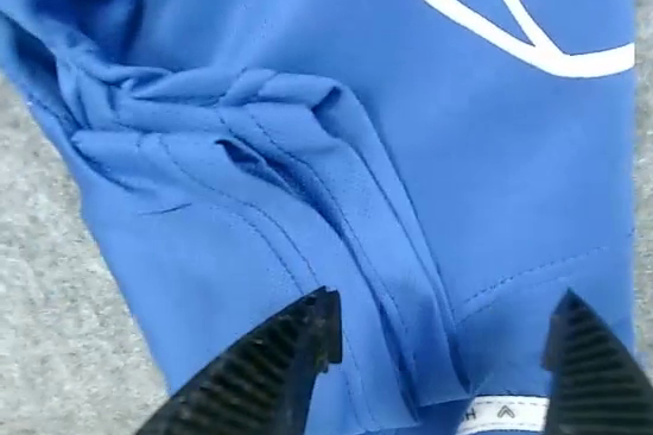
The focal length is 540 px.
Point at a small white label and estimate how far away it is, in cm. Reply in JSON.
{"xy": [506, 409], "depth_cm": 16.8}
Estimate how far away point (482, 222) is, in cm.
15.3
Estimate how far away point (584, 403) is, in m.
0.09
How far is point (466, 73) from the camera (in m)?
0.13
